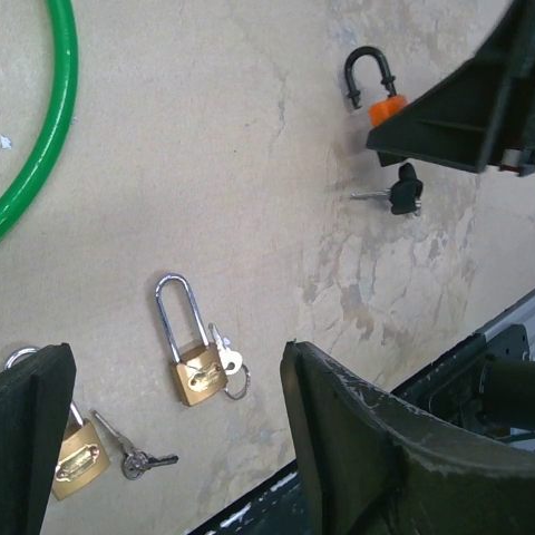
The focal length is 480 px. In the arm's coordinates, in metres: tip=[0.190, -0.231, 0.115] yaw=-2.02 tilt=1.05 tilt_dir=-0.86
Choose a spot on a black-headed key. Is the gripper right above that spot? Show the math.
Black-headed key: at (400, 200)
Spot straight below the gripper: (65, 338)
Gap right in the image ≈ 0.259 m
Gap up in the image ≈ 0.103 m
Image right, in the arm's axes = (cos(yaw), sin(yaw)) = (cos(-2.02), sin(-2.02)) = (-0.434, -0.901)
Image up, in the arm's axes = (-sin(yaw), cos(yaw)) = (0.901, -0.434)
Move = gap right × image right + gap up × image up = 0.259 × (-0.434, -0.901) + 0.103 × (0.901, -0.434) = (-0.020, -0.278) m
Target = tip + move = (0.190, -0.231) + (-0.020, -0.278) = (0.170, -0.509) m
Length of the move = √((-0.020)² + (-0.278)²) = 0.279 m
Lined up (within 0.02 m)? 0.279 ≥ 0.02, so no
